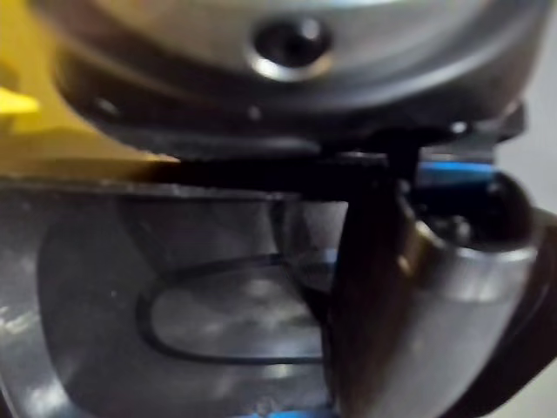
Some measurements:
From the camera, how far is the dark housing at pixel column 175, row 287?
11.1 cm.

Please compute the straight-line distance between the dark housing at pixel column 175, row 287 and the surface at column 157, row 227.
2.7 cm.

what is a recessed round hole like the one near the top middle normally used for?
a hole like that is usually for a screw or bolt to hold parts together.

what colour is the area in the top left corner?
yellow

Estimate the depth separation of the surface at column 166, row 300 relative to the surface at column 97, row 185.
4.8 cm.

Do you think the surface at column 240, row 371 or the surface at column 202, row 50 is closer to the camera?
The surface at column 202, row 50.

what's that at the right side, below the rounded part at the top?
a dark, tube-shaped part with an open top

